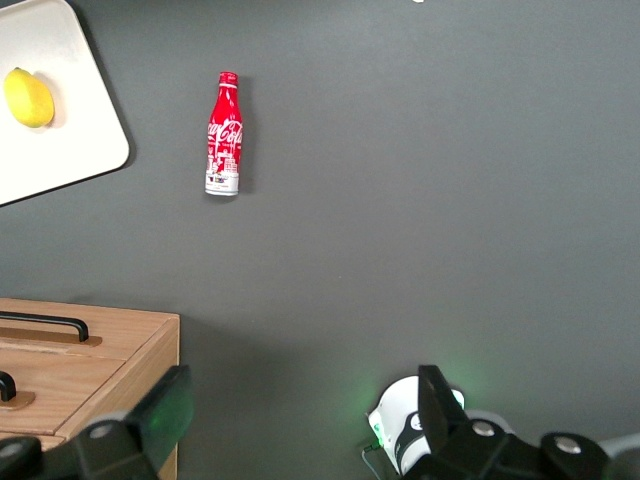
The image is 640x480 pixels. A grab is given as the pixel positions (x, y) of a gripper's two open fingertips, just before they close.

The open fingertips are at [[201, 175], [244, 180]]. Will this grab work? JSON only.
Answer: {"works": false, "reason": "off_balance"}

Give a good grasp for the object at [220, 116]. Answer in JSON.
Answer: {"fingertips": [[205, 133], [248, 137]]}

